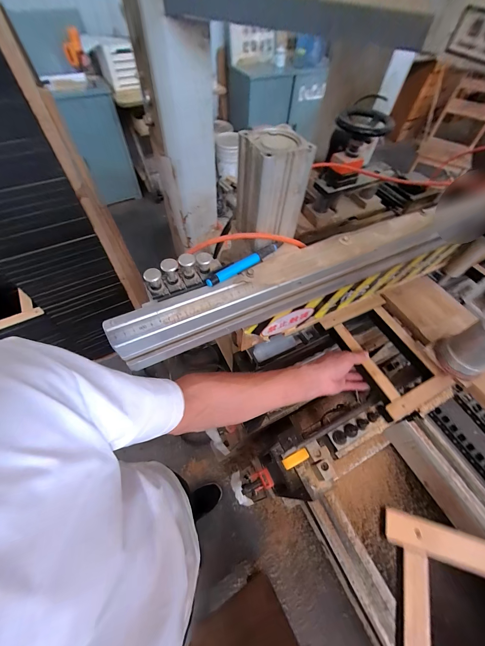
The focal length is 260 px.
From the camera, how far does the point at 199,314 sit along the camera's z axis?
12.15 inches

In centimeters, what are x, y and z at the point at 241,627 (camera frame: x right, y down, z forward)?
(-0.3, 90.3, 75.8)

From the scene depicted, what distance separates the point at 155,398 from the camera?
1.015 feet

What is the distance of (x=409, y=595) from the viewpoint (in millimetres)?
250

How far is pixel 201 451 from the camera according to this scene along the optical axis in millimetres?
1371

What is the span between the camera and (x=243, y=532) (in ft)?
3.883

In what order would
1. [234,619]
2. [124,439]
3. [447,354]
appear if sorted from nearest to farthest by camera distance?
[124,439] → [447,354] → [234,619]

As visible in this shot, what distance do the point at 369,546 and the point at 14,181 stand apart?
1.787 m

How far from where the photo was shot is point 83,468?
21.4 cm

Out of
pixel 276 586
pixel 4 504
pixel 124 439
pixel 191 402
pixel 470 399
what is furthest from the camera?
pixel 470 399

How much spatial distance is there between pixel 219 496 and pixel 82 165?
1398mm

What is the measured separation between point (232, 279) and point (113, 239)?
431 mm

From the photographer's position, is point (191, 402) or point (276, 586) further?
point (276, 586)

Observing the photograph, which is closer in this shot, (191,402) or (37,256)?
(191,402)

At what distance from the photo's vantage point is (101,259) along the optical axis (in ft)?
1.973

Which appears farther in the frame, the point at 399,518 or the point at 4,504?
the point at 399,518

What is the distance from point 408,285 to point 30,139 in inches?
32.37

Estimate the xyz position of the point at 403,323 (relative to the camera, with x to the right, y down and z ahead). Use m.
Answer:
(0.375, 0.000, 0.595)

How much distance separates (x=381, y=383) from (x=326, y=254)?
11.97 inches

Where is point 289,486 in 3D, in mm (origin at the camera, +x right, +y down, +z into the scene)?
(122, 424, 662)

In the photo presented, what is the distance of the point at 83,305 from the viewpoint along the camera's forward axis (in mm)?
667

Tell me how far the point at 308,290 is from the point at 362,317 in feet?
0.942

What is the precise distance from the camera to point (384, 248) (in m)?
0.404
